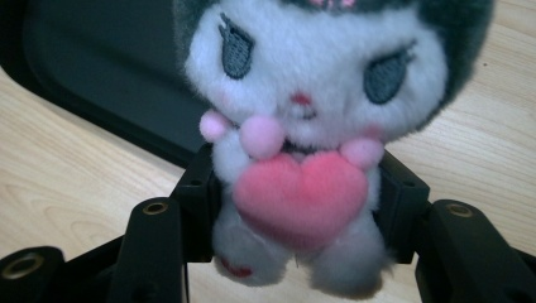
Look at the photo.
Give your best guess for how wide the pink heart is. About 27mm.
